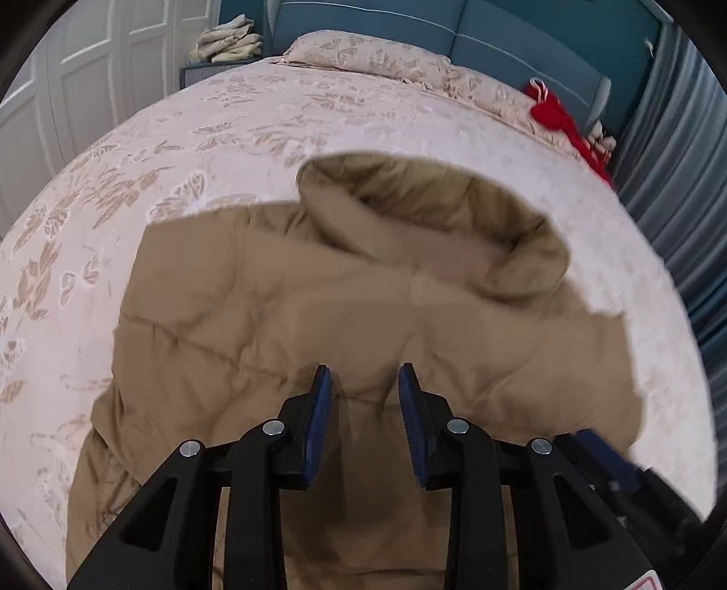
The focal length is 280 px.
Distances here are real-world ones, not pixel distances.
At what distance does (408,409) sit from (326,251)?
106mm

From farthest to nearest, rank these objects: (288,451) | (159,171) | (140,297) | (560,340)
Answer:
(159,171)
(560,340)
(140,297)
(288,451)

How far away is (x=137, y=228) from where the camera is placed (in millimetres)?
212

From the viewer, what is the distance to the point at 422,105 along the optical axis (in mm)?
634

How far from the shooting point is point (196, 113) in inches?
15.22

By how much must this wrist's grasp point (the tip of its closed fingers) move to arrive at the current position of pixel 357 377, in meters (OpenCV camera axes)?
(-0.003, -0.002, -0.006)

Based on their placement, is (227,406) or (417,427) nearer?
(417,427)

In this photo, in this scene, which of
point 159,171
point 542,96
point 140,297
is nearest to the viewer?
point 140,297

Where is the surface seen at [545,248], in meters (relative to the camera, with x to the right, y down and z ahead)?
(0.166, -0.052, 0.217)

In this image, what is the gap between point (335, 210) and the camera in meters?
0.182

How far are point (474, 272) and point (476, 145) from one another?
45.9 centimetres

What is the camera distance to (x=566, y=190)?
562 mm

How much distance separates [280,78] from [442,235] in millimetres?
774

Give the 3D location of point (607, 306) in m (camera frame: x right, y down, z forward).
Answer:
(0.366, 0.002, 0.308)

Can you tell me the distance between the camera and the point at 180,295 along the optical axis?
0.432 feet

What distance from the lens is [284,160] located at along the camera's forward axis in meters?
0.319

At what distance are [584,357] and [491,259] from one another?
0.128 metres

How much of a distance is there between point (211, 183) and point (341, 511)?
333 mm

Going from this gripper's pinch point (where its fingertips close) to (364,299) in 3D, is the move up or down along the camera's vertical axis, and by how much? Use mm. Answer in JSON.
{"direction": "up", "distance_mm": 38}

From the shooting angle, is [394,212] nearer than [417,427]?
No

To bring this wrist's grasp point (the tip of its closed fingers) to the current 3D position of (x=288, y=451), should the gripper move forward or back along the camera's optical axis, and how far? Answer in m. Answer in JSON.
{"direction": "back", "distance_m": 0.064}

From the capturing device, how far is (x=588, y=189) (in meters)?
0.697

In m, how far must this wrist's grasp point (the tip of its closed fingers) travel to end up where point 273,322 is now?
0.052

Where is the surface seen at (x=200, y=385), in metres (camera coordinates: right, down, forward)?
(-0.077, 0.038, 0.112)

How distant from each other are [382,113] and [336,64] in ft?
1.852

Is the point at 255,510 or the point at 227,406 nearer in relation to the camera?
the point at 255,510

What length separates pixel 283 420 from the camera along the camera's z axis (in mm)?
80
